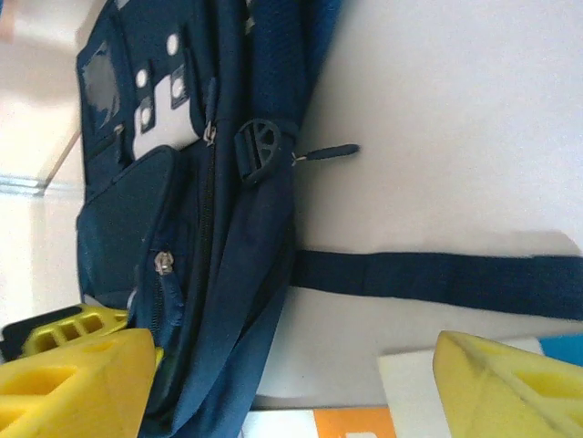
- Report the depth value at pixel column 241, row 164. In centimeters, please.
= 20.6
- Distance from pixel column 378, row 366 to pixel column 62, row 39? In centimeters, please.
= 54.7
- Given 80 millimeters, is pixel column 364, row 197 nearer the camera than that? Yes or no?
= no
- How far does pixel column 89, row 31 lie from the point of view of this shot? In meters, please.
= 0.466
